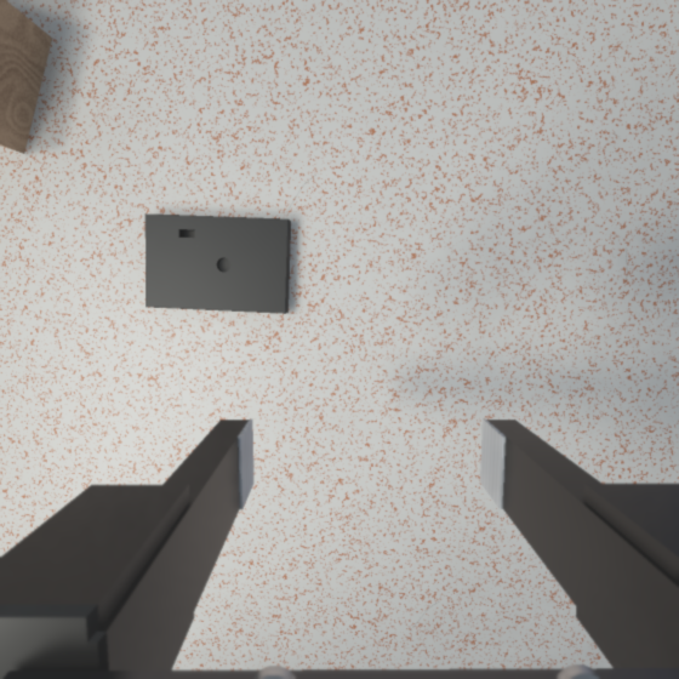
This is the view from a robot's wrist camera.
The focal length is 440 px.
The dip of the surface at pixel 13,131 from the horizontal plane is 90°.
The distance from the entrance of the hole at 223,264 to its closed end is 0.4cm.
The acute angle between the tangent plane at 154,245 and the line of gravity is 90°.
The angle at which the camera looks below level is 83°.
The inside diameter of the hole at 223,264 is 0.8cm.
